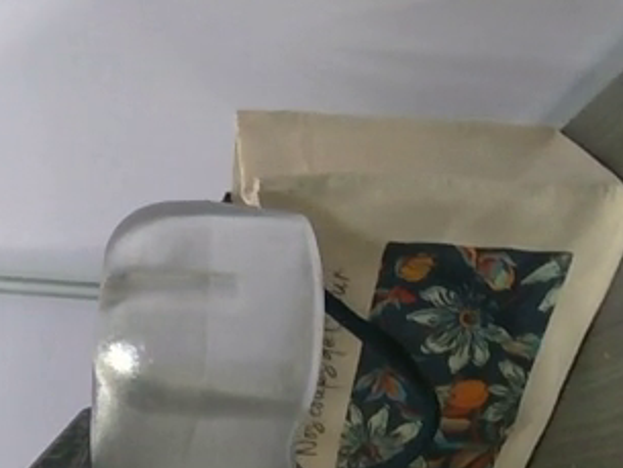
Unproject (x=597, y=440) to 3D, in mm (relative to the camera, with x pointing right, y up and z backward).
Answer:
(198, -145, -580)

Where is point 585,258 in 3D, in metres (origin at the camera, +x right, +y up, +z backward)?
(0.189, -0.019, -0.595)

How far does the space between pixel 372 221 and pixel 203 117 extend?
247mm

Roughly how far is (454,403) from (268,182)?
0.256 meters

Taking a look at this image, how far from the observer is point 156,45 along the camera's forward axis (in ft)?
2.097

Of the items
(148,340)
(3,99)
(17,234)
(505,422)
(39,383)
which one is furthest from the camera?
(39,383)

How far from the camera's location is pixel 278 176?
20.25 inches

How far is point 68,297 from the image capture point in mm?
1154

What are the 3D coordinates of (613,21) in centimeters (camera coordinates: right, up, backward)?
(21.0, 14.8, -62.3)

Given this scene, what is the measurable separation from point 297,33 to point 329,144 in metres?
0.097

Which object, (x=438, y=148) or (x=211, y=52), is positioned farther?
(x=211, y=52)

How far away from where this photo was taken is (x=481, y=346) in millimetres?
632

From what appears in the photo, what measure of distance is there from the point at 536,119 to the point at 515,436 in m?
0.275

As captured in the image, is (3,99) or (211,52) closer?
(211,52)

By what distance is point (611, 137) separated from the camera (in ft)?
2.019

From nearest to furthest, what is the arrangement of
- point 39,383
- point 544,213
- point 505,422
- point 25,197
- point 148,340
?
point 148,340
point 544,213
point 505,422
point 25,197
point 39,383

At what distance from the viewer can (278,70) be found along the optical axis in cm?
67.4

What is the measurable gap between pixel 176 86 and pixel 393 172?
241 mm

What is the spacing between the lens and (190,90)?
0.698m

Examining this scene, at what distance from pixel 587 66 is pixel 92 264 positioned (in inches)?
26.83

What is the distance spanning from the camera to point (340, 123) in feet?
2.037

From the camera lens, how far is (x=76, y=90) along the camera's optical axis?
0.697m

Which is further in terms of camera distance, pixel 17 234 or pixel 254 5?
pixel 17 234
